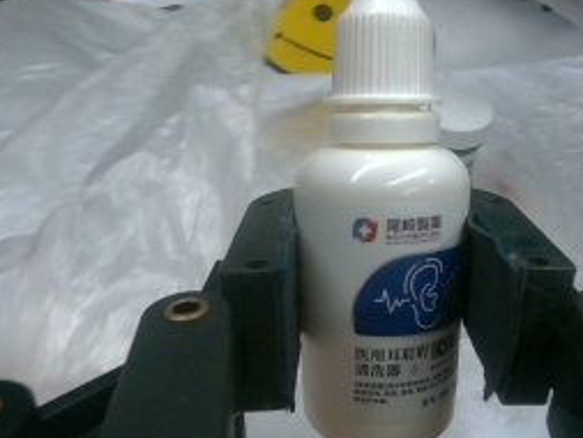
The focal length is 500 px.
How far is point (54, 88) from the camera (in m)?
0.293
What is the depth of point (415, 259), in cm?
9.5
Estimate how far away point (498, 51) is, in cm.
38.9
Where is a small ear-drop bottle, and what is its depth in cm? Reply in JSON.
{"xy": [385, 257], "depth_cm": 9.4}
